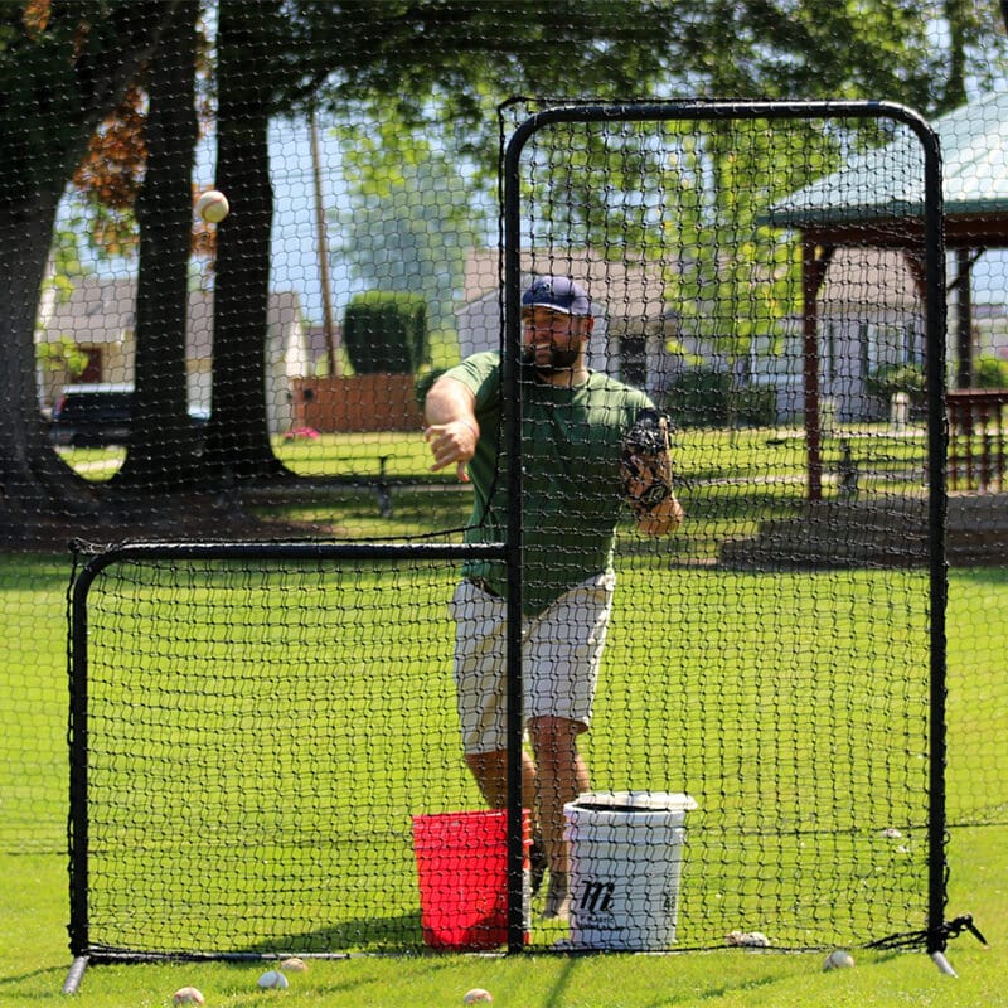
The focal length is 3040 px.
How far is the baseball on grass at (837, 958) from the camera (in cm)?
828.1
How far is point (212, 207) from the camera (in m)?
13.570
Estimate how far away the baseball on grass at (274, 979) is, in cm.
812.5
